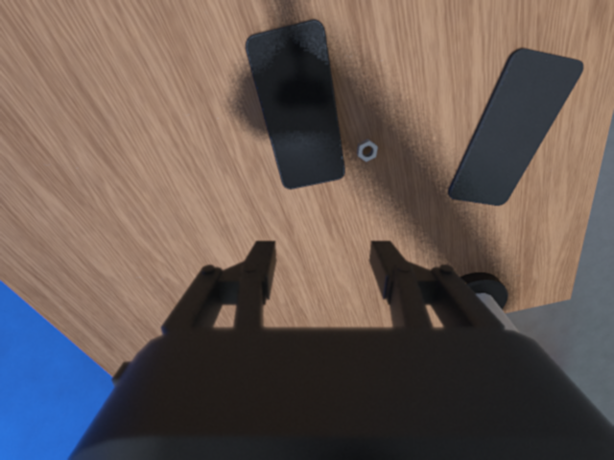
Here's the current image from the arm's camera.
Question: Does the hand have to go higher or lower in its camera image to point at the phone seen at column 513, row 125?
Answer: up

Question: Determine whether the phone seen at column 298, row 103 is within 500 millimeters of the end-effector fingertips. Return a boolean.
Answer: true

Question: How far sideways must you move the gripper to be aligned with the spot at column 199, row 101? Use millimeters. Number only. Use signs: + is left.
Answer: 115

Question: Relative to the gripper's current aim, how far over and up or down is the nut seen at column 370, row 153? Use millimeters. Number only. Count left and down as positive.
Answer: (-62, -5)

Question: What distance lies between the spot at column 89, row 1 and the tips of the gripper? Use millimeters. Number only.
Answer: 302

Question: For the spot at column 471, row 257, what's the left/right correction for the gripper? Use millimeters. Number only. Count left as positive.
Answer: -219

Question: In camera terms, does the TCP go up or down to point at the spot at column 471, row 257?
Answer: down

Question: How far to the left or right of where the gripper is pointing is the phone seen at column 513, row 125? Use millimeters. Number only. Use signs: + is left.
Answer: -206

